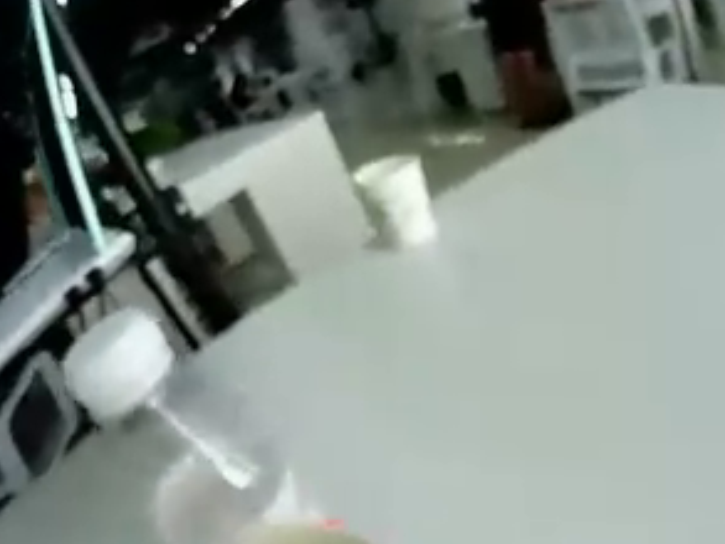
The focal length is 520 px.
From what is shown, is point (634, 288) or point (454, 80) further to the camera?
point (454, 80)

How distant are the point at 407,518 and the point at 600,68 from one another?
2620mm

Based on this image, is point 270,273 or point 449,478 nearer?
point 449,478

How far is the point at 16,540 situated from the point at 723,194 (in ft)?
2.46

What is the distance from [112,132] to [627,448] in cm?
57.6

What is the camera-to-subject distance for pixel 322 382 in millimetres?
393

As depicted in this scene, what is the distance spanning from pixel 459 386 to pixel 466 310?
8.9 centimetres

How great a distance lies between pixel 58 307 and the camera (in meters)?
0.39

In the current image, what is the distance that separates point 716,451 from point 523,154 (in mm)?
530

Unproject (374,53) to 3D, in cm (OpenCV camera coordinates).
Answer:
(8.5, -202.8, 452.4)

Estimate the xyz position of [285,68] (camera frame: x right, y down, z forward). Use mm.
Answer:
(-709, -1893, 4527)

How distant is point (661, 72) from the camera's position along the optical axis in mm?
2142

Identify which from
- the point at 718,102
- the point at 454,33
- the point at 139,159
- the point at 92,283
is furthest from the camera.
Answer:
the point at 454,33

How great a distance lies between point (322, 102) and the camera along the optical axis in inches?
182.48

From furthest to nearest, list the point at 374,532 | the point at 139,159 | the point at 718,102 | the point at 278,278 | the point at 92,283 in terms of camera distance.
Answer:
the point at 278,278, the point at 718,102, the point at 139,159, the point at 92,283, the point at 374,532

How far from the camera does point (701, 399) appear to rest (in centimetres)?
23.6

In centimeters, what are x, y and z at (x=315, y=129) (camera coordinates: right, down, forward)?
(-17.7, -53.5, 190.5)

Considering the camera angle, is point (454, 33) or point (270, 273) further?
point (454, 33)

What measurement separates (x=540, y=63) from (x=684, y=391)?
3.02m

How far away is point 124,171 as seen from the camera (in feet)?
1.80

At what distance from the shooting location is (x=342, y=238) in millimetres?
2040

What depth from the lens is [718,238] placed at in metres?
0.35

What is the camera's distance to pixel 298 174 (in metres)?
1.91
